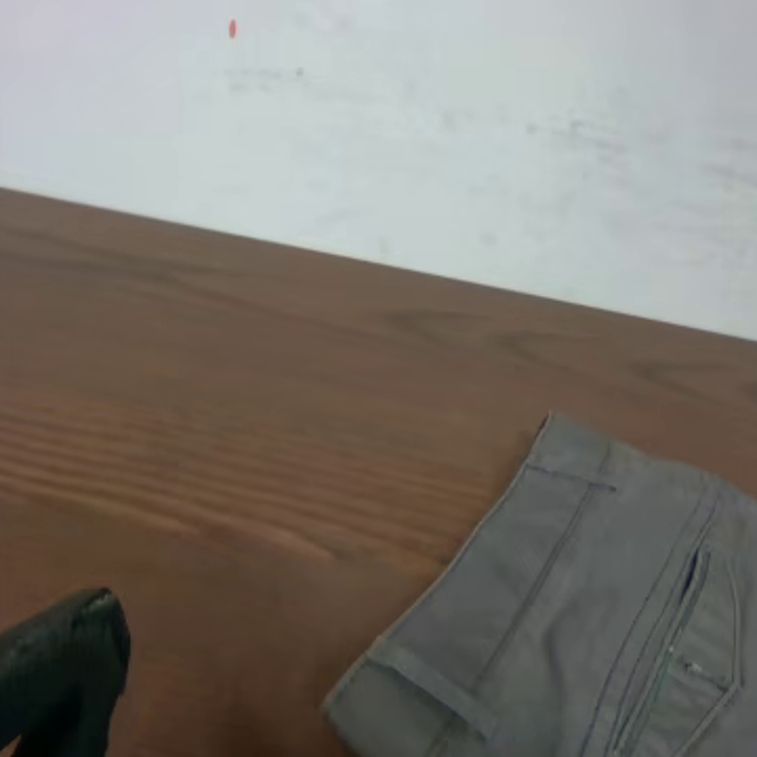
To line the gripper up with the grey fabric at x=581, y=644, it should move 6 centimetres right and 17 centimetres down.
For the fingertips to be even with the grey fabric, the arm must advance 15 centimetres.
